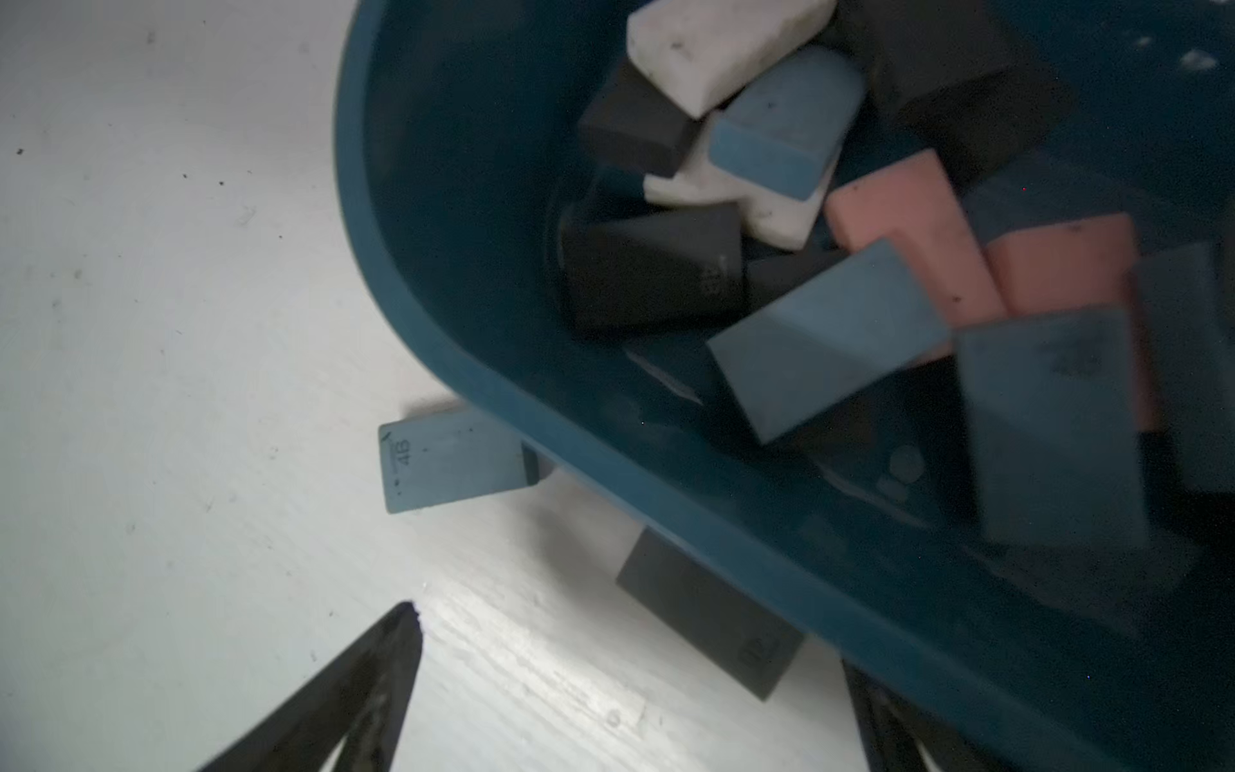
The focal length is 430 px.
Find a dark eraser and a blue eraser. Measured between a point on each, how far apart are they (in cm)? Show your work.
Dark eraser: at (637, 130), depth ≈ 10.1 cm
Blue eraser: at (778, 135), depth ≈ 9.4 cm
Difference in the image plane ≈ 3.1 cm
Depth difference = 10.1 − 9.4 = 0.7 cm
Straight-line distance = √(difference in the image plane² + depth difference²) = √(3.1² + 0.7²) = 3.2 cm
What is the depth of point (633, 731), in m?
0.116
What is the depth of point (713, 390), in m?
0.115
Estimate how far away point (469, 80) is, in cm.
8.8
